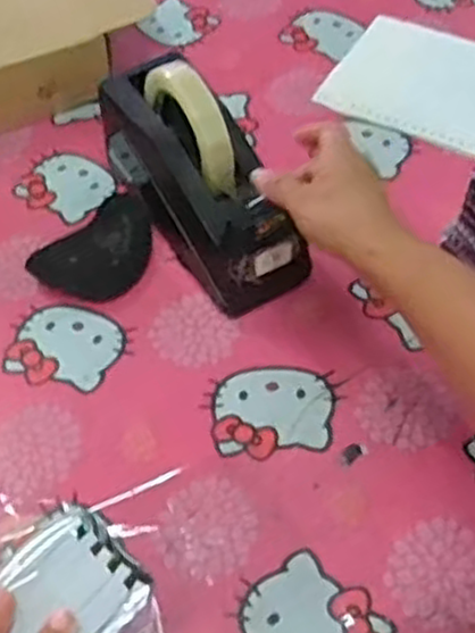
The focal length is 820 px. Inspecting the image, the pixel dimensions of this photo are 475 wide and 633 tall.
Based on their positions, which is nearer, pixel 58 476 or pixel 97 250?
pixel 58 476

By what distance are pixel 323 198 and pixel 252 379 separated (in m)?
0.15

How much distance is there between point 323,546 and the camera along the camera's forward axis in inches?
20.54

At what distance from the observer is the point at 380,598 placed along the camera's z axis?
506 mm

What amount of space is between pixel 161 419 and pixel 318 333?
0.13 meters

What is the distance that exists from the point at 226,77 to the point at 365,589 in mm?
499

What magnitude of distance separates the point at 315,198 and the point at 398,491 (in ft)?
0.65

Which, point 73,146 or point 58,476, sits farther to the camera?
point 73,146

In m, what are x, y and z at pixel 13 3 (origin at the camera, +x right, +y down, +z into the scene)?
(-0.222, -0.309, 0.784)

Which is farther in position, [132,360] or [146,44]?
[146,44]

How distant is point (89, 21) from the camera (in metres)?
0.80

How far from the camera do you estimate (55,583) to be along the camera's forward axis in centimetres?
37.2

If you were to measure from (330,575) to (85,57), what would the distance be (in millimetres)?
487

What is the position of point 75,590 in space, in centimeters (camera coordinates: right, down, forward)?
(-7.5, 12.5, 37.2)

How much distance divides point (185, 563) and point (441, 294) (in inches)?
8.93

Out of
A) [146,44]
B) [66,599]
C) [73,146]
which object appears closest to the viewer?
[66,599]

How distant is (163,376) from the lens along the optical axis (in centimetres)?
58.9

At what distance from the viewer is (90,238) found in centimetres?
62.8

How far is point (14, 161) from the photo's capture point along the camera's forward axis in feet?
2.35

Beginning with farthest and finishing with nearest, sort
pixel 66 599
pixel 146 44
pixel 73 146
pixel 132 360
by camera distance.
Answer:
1. pixel 146 44
2. pixel 73 146
3. pixel 132 360
4. pixel 66 599

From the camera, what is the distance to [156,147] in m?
0.61

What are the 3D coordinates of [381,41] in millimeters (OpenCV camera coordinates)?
(140, -271, 816)

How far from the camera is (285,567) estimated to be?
51.4 cm
